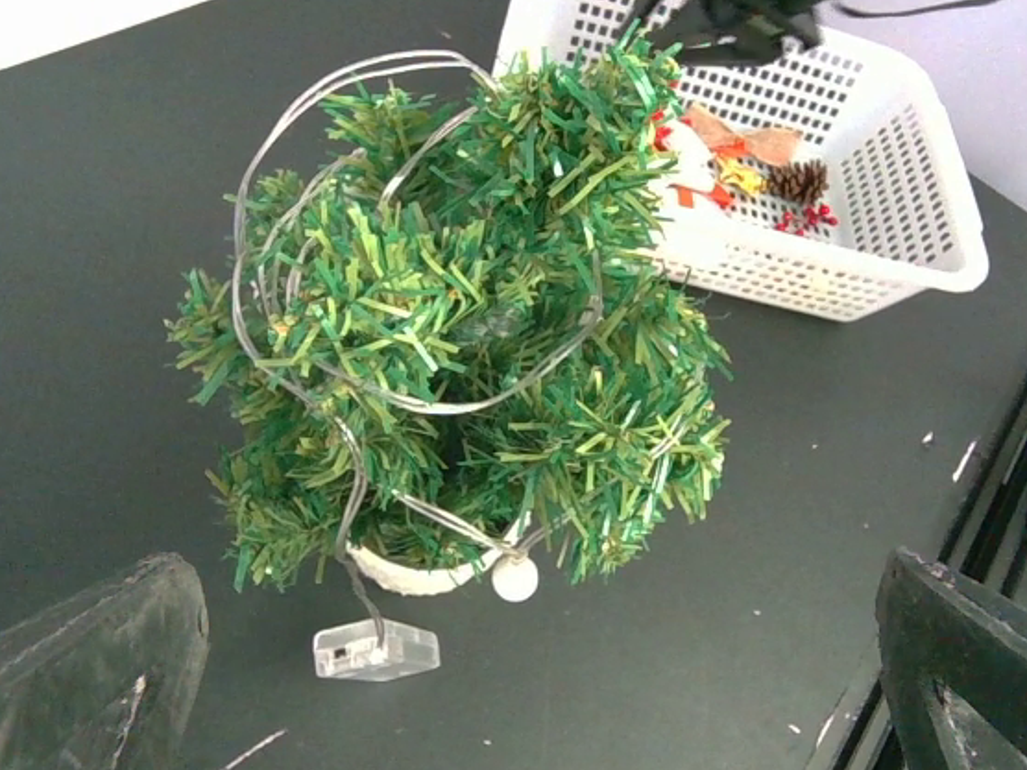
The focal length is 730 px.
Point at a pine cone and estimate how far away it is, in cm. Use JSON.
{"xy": [798, 183], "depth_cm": 62.8}
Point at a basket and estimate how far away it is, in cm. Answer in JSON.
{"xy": [867, 111], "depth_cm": 63.3}
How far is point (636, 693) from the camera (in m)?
0.39
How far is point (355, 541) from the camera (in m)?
0.25
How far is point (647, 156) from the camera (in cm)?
16.9
